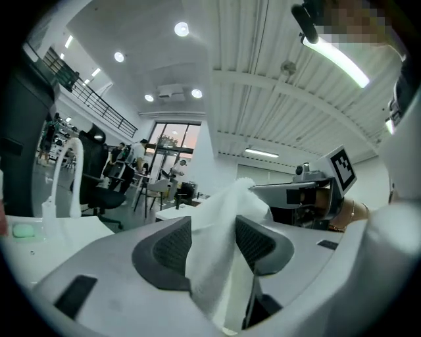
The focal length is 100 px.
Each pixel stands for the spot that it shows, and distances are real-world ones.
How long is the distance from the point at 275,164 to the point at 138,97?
8.791m

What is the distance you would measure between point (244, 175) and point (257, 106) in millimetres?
3400

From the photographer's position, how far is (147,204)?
2.177m

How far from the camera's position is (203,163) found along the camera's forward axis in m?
4.925

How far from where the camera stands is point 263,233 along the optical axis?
6.7 cm

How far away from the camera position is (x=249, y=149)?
3.145 meters

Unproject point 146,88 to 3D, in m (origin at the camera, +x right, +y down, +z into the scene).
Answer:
(-3.632, -4.378, 3.977)

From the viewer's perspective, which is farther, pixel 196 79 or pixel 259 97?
pixel 196 79

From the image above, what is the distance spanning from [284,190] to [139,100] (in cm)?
776.0

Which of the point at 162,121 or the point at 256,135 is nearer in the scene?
the point at 256,135

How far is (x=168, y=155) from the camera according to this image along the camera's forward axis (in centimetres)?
547.0

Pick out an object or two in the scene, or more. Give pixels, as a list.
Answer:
- towel [227,204]

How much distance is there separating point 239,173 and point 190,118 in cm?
412.7

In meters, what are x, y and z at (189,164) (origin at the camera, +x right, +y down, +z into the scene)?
(-1.242, -0.173, 5.185)

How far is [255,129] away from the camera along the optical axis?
2621 mm

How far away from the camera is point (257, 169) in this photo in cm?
476.2

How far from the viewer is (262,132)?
2.623m

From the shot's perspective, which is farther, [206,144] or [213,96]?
[206,144]
